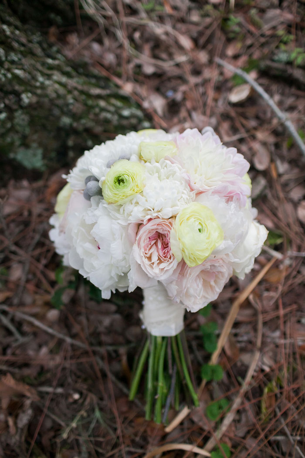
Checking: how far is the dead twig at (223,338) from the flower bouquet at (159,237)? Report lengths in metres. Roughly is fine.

0.21 m

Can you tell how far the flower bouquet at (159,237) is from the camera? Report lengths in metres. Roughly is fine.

0.30 m

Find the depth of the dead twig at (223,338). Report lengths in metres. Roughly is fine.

0.44 m

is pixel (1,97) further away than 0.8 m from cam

no

